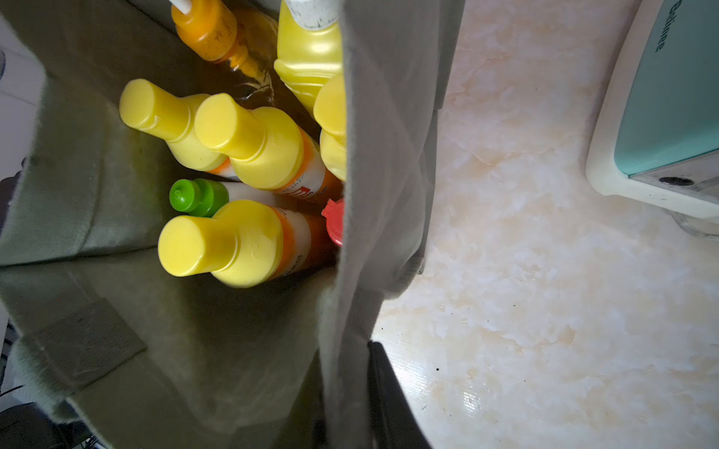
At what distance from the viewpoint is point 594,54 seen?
0.977 feet

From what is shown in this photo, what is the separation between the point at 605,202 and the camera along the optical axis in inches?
11.29

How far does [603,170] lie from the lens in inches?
10.38

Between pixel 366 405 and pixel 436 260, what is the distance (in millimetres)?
284

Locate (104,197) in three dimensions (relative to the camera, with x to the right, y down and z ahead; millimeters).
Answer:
(-164, -11, 167)

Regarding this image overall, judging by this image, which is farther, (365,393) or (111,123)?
(111,123)

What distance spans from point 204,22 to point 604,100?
1.303ft

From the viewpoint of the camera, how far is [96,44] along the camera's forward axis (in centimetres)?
15.3

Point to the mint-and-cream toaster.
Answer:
(669, 97)

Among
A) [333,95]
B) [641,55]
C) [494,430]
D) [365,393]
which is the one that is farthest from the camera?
[494,430]

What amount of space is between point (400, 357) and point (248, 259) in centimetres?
26.8

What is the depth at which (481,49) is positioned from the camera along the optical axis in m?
0.329

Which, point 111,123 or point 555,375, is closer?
point 111,123

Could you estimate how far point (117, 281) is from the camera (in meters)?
0.163

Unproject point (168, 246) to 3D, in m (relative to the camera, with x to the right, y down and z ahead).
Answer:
(-0.095, 0.015, 0.132)

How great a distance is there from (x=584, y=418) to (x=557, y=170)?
26.4cm

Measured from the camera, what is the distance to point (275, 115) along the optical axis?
0.533ft

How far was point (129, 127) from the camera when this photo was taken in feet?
0.542
